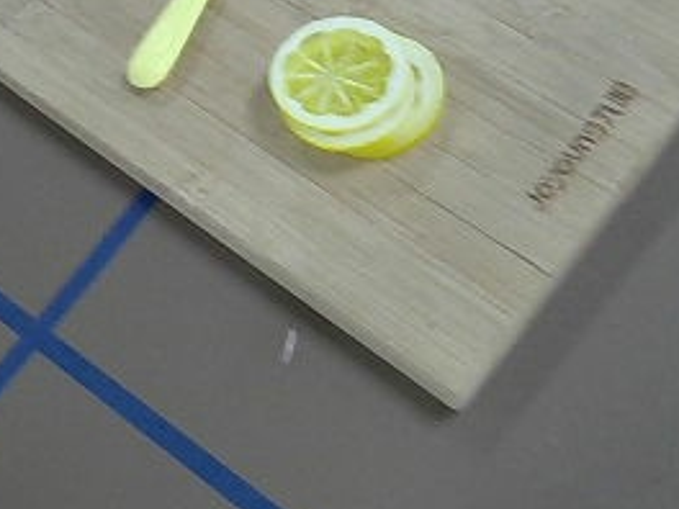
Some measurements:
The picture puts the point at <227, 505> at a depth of 47.2 cm.
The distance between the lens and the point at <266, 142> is 52.1 cm.
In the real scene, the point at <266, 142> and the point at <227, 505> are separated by 15.6 cm, point to point.
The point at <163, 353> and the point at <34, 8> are 19.0 cm apart.
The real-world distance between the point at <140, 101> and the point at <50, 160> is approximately 5.2 cm.
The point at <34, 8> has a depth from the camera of 56.6 cm.
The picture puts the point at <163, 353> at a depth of 50.1 cm.
